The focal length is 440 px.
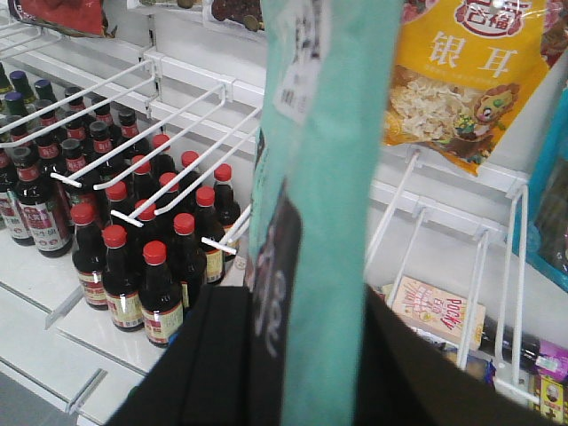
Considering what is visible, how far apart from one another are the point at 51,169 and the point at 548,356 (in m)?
0.913

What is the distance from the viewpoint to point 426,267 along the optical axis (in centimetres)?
78.1

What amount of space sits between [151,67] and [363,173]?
2.418 feet

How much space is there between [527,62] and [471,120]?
8.1 cm

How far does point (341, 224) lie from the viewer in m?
0.070

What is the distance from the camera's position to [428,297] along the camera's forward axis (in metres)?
0.777

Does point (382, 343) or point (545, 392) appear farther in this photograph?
point (545, 392)

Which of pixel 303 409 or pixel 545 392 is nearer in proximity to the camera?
pixel 303 409

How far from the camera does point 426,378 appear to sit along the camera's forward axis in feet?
0.236

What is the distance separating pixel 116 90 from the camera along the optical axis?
0.811 meters

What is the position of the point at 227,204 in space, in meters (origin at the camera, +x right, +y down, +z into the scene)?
(-0.097, 0.008, 0.794)

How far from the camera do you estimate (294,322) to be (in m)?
0.074

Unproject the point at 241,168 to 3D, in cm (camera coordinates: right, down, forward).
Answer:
(-7.4, -6.0, 82.3)

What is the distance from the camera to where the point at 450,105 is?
0.511 meters

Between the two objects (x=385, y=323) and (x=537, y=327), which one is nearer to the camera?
(x=385, y=323)

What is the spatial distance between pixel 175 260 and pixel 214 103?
27.6 centimetres

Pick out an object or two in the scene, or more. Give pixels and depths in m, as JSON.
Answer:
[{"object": "Pocky box", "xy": [435, 310], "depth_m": 0.762}, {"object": "pouch", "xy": [333, 160], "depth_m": 0.069}]

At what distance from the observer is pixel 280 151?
89 millimetres
